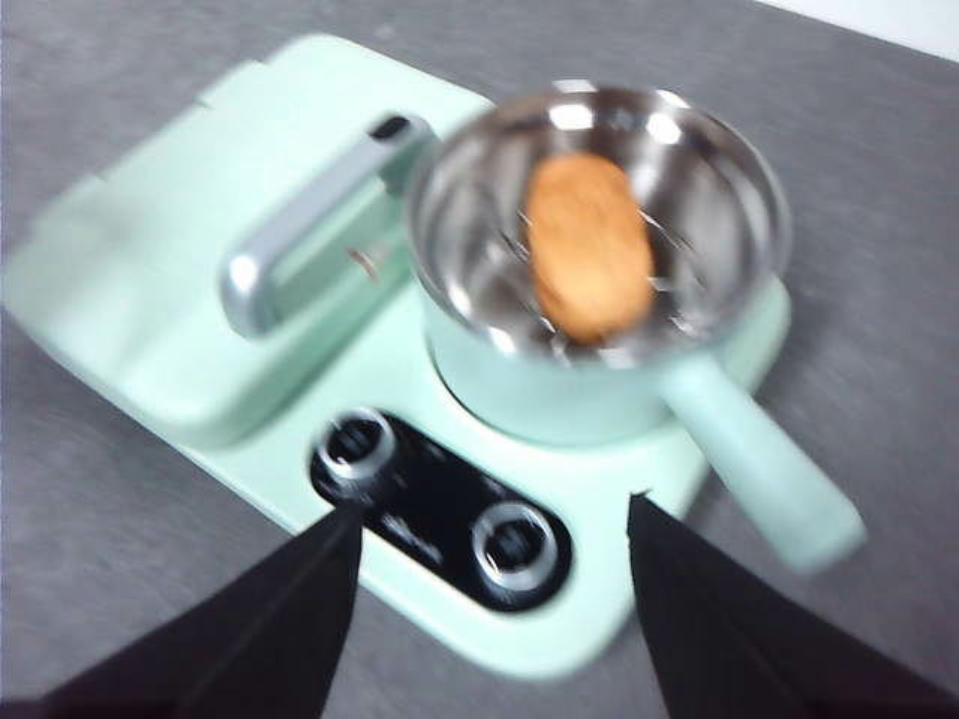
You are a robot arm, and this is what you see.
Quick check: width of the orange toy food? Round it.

Approx. 5 cm

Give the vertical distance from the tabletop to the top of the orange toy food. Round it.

Approx. 14 cm

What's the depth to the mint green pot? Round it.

Approx. 30 cm

